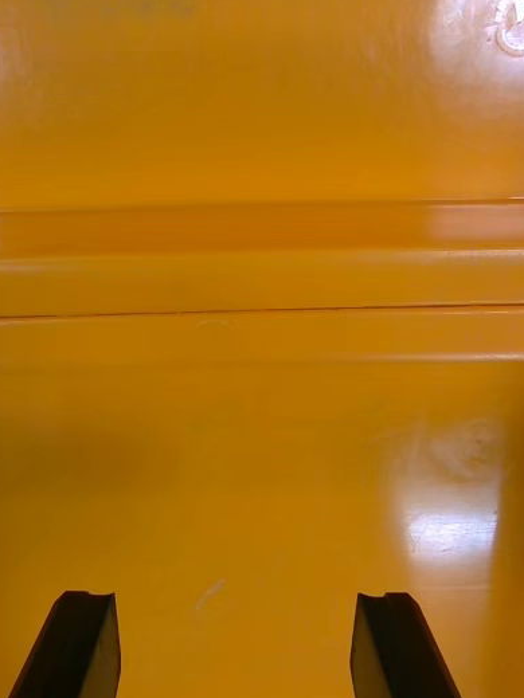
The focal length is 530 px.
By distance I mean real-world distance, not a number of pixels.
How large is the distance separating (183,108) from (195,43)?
2.0cm

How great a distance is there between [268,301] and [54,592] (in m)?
0.195

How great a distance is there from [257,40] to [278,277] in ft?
0.294

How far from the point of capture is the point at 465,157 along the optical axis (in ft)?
0.609

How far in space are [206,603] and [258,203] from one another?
18.5 cm

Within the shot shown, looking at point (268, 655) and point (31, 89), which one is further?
point (268, 655)

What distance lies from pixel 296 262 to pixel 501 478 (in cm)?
16.0

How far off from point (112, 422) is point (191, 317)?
0.326ft

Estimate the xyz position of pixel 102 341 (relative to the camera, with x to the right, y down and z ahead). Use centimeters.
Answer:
(-4.1, -0.2, 13.5)

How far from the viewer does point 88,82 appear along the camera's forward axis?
17.1 centimetres

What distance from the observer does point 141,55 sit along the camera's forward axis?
169mm

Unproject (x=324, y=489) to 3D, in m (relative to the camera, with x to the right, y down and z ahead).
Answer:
(0.027, 0.061, 0.231)

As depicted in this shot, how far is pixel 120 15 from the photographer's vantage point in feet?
0.541

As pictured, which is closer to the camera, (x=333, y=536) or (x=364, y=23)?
(x=364, y=23)

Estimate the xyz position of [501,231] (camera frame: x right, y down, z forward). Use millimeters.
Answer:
(66, -33, 149)

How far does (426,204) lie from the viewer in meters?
0.190

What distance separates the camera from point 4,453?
8.56 inches

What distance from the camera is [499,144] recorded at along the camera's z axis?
18.5 centimetres

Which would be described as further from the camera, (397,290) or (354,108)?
(354,108)

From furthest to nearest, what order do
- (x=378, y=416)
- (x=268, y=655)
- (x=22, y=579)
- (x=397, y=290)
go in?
(x=268, y=655), (x=22, y=579), (x=378, y=416), (x=397, y=290)

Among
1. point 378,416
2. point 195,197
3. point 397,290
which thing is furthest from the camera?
point 378,416

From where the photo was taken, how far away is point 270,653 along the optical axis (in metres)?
0.263

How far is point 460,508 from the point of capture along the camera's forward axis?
0.780 ft
